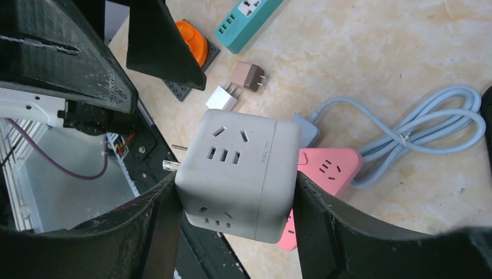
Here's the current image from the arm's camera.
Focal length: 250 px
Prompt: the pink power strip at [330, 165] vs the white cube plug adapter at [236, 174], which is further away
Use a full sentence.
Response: Of the pink power strip at [330, 165] and the white cube plug adapter at [236, 174], the one with the larger depth is the pink power strip.

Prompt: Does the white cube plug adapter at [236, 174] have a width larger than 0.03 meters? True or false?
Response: true

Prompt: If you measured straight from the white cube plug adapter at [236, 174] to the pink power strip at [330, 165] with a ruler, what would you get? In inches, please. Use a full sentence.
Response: The segment joining the white cube plug adapter at [236, 174] and the pink power strip at [330, 165] has a length of 8.1 inches.

